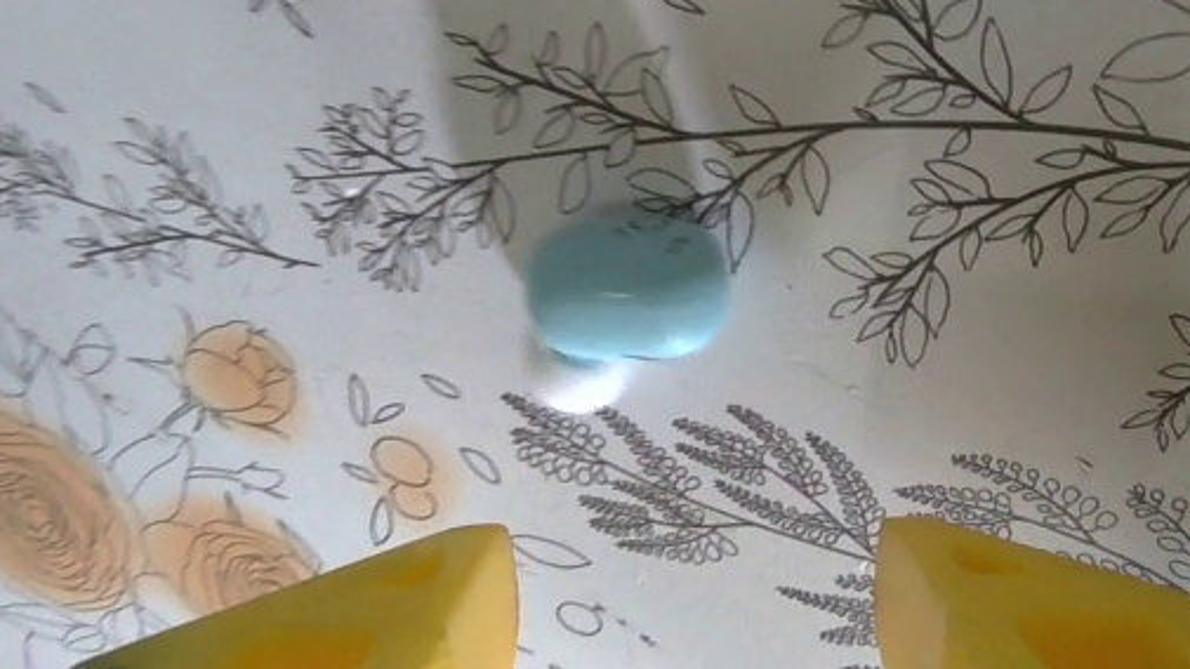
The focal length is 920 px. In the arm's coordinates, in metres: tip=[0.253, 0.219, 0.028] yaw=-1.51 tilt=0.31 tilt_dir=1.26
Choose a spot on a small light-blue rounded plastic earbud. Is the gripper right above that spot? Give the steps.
Small light-blue rounded plastic earbud: at (627, 288)
Going straight down, the gripper lands at: (737, 467)
Offset right in the picture ≈ -0.011 m
Offset up in the picture ≈ 0.024 m
Picture right, in the arm's axes = (cos(yaw), sin(yaw)) = (cos(-1.51), sin(-1.51)) = (0.061, -0.998)
Picture up, in the arm's axes = (-sin(yaw), cos(yaw)) = (0.998, 0.061)
Move = offset right × picture right + offset up × picture up = -0.011 × (0.061, -0.998) + 0.024 × (0.998, 0.061) = (0.023, 0.012) m
New position = tip + move = (0.253, 0.219) + (0.023, 0.012) = (0.276, 0.231) m
Length of the move = √(0.023² + 0.012²) = 0.026 m
Lined up (within 0.02 m)? 0.026 ≥ 0.02, so no
